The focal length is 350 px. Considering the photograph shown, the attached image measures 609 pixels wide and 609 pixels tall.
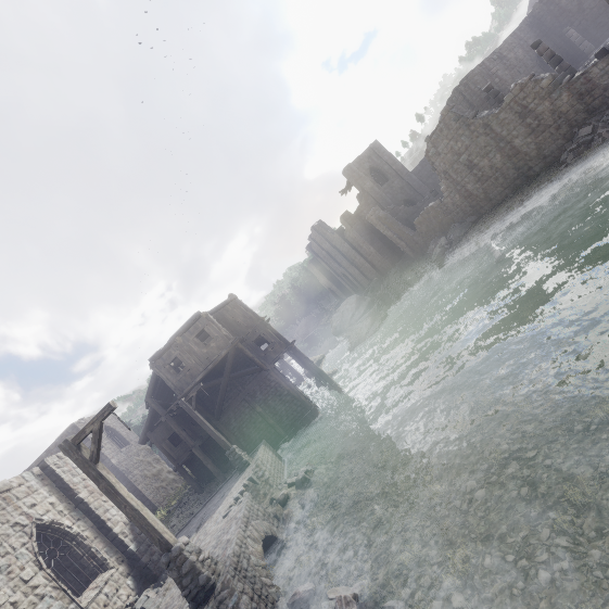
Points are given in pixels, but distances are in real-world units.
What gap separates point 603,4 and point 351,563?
43.7m

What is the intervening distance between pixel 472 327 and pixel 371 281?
36.4 metres

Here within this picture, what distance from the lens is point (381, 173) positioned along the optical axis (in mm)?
44780

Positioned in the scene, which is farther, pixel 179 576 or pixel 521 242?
pixel 521 242

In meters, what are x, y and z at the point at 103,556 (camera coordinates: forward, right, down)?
(12.87, -7.59, 9.54)

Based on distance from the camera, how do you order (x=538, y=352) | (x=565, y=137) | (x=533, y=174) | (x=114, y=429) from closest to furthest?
(x=538, y=352) → (x=565, y=137) → (x=533, y=174) → (x=114, y=429)

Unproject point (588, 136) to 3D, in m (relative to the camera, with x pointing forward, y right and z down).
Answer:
(17.31, 14.03, -8.26)

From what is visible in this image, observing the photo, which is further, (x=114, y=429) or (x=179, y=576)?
(x=114, y=429)

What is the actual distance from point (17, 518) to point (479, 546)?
14371 mm

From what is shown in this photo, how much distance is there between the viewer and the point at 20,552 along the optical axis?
1079cm

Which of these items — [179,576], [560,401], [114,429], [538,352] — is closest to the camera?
[560,401]

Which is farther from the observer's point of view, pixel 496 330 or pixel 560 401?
pixel 496 330

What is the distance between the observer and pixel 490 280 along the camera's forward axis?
56.0 feet

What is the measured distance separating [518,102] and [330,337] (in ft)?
141

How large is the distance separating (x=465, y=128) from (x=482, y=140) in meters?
1.37

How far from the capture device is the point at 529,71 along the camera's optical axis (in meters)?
31.8

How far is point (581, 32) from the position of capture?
31061 millimetres

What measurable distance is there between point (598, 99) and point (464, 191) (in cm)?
1012

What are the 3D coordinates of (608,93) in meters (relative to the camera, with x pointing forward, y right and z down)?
(16.41, 14.16, -9.77)

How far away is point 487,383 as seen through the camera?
957 centimetres

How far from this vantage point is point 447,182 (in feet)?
89.3

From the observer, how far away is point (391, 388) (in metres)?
15.7

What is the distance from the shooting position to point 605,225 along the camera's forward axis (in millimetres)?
11322
